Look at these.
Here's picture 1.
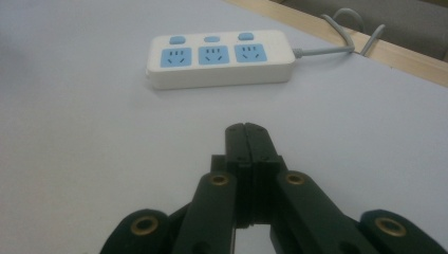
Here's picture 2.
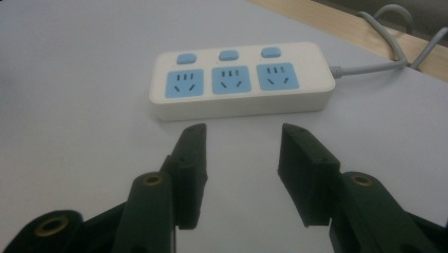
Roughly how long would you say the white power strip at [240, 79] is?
approximately 164 millimeters
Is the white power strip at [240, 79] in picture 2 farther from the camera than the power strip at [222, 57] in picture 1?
no
